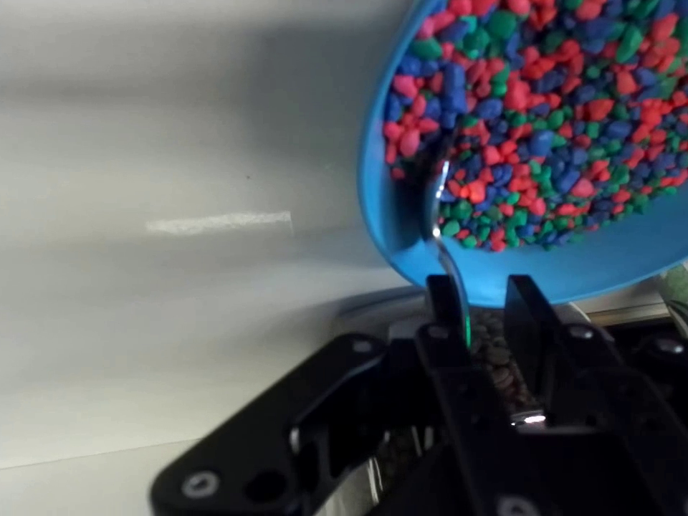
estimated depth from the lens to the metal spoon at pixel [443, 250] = 17 centimeters
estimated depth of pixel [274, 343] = 34 centimeters
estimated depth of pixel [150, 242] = 25 centimeters
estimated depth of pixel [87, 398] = 35 centimeters
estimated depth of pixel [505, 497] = 7 centimeters
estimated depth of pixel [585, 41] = 16 centimeters
